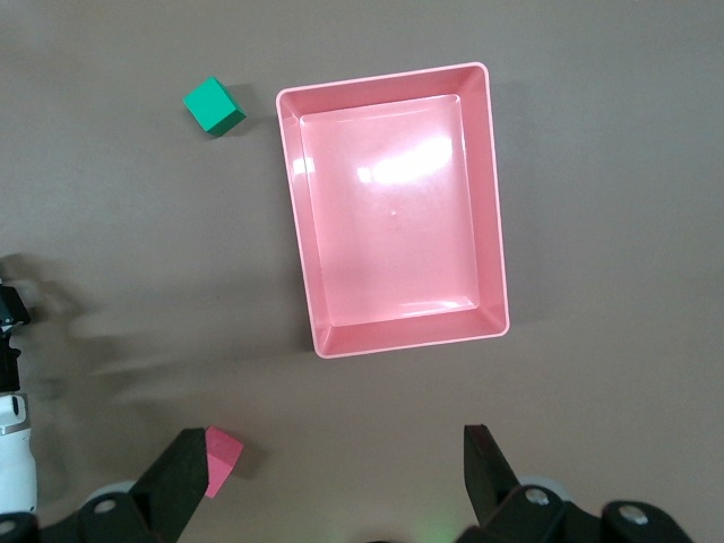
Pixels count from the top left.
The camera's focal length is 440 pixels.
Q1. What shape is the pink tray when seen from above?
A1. Rectangular

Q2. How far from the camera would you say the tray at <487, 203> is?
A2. 21.0 inches.

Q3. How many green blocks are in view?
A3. One

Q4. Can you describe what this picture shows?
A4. An empty pink tray sits on a plain grey surface with a green block beside it, a pink block near the dark gripper fingers at the bottom, and part of a black and white device at the left edge.

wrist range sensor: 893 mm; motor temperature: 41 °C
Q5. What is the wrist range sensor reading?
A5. 893 mm

